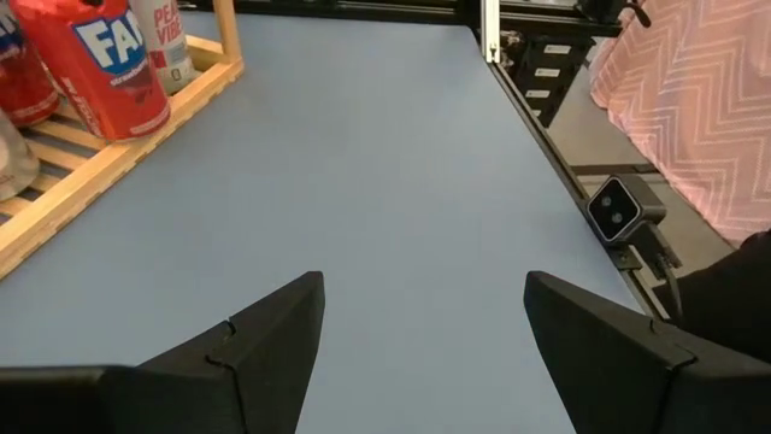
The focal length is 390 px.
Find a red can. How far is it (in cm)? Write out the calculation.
Pixel: (84, 34)
Edge pixels: (57, 79), (142, 34)
Span in pixels = √((142 - 57)² + (79 - 34)²) = 96 px
Real span ≈ 6.5 cm
Distance = focal length × real span / span in pixels = 390 × 6.5 / 96 = 26.4 cm
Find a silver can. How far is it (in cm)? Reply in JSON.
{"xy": [151, 17], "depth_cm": 32.9}
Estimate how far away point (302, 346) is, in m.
0.087
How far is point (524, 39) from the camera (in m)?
0.655
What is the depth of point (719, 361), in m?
0.059
